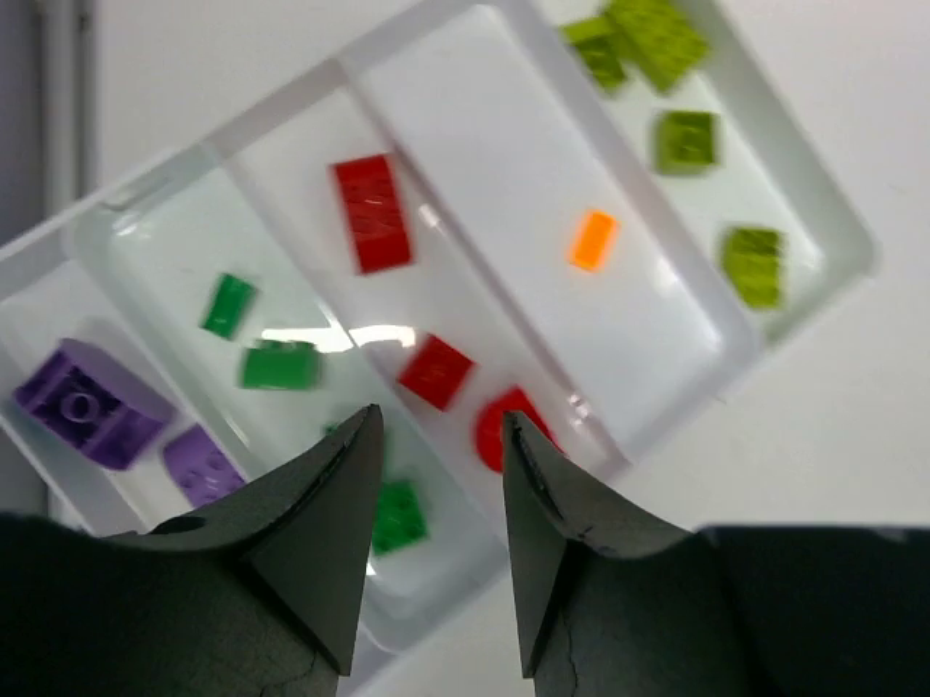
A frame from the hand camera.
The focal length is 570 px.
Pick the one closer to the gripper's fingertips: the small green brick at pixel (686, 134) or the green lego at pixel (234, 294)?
green lego
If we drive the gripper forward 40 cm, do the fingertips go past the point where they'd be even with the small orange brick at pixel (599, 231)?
yes
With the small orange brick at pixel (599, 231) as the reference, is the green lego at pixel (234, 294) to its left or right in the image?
left
